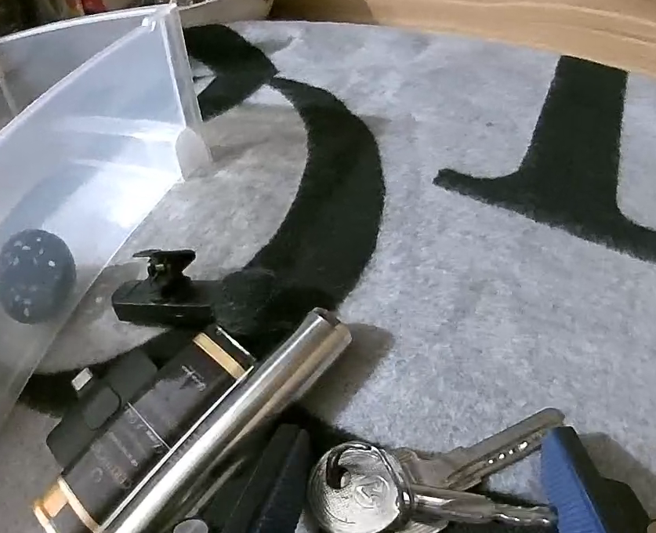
Operator: The spot at (412, 275) is how far from the camera (cm)?
Robot: I'd say 15.6 cm.
Operator: Give me the range from the camera to the spot at (121, 255). [cm]
Robot: The spot at (121, 255) sits about 18.2 cm away.
Operator: Distance of the spot at (257, 134) from the lens (cm)?
Robot: Roughly 22.3 cm from the viewpoint.
